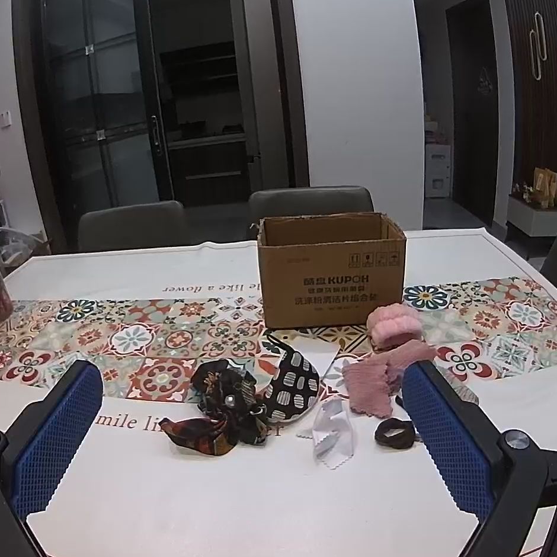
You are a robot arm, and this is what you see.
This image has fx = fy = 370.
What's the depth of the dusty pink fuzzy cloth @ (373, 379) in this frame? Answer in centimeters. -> 44 centimeters
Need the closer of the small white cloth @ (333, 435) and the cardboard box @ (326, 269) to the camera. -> The small white cloth
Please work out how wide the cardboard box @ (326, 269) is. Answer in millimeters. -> 227 millimeters
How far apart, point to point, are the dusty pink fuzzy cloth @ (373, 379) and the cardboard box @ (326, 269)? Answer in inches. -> 7 inches
